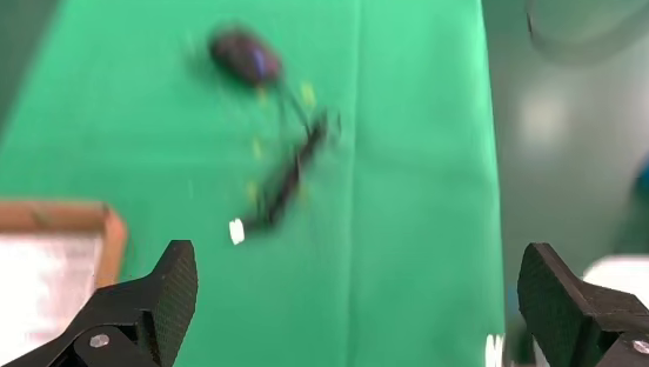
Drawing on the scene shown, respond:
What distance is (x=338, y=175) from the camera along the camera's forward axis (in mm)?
552

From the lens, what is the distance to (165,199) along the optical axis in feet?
1.795

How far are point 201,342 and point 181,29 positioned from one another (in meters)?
0.411

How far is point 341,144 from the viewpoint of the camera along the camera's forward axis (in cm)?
57.5

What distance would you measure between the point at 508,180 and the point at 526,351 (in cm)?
18.3

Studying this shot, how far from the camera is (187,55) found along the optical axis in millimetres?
655

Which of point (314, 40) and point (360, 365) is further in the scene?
point (314, 40)

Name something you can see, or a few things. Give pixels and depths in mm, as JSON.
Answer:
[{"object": "mouse", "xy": [241, 55], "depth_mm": 614}]

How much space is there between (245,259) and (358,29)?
1.093ft

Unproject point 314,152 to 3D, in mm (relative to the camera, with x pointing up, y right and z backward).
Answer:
(34, -11, -571)

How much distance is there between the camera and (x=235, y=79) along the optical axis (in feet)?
2.061

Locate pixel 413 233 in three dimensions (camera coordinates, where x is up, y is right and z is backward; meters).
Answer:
(-0.051, 0.089, -0.513)

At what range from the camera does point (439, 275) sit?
489 millimetres

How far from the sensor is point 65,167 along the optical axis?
57.6cm

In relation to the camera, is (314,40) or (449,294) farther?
(314,40)

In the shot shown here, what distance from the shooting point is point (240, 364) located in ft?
1.491

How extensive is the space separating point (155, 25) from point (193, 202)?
27.8 centimetres
